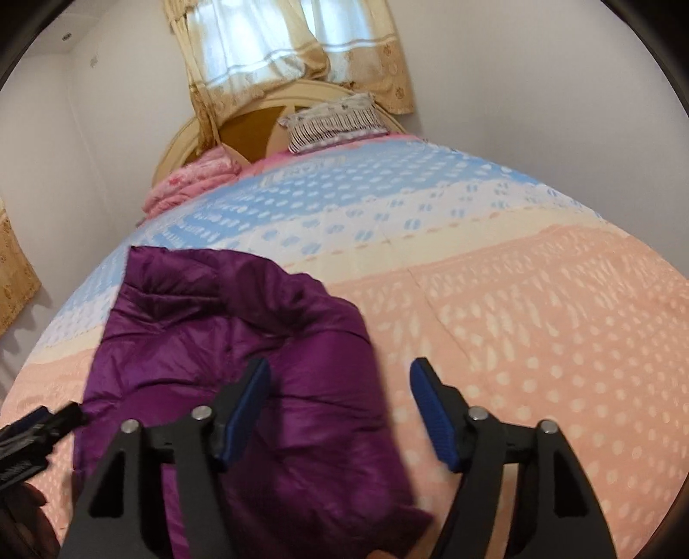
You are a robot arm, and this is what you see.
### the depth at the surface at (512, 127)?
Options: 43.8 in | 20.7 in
43.8 in

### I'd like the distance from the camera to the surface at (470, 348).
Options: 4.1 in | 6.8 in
6.8 in

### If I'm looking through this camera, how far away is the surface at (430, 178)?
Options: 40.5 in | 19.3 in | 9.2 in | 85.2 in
19.3 in

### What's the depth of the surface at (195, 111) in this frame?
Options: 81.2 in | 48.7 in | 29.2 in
48.7 in

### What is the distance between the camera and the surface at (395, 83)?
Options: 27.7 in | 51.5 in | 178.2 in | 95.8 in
51.5 in

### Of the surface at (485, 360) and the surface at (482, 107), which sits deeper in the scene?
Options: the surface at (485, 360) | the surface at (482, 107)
the surface at (482, 107)

